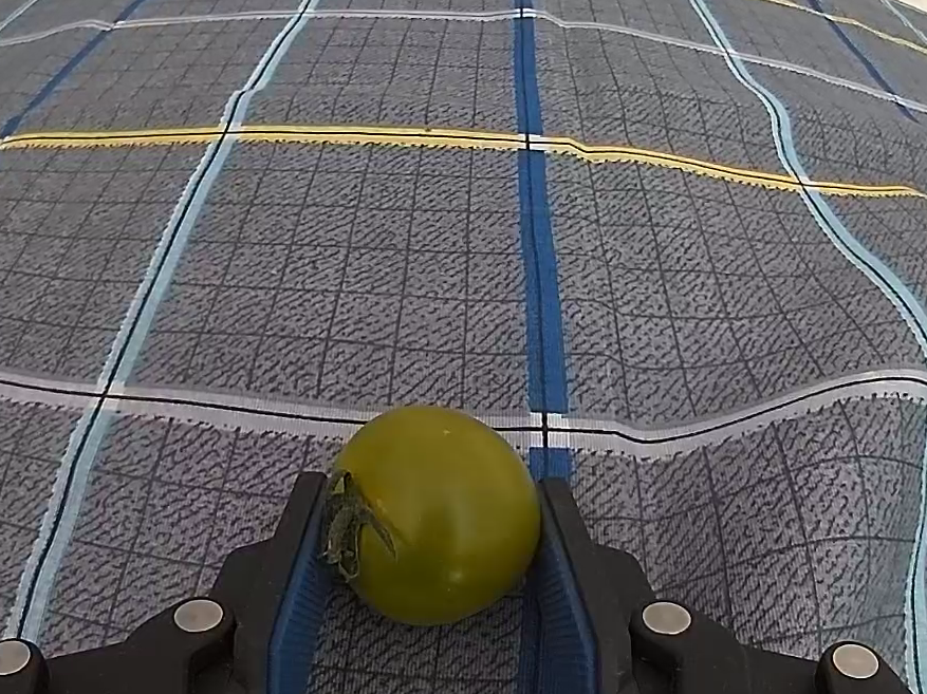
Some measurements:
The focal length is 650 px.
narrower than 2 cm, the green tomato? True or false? false
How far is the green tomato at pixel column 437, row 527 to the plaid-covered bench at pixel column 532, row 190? 12.2 cm
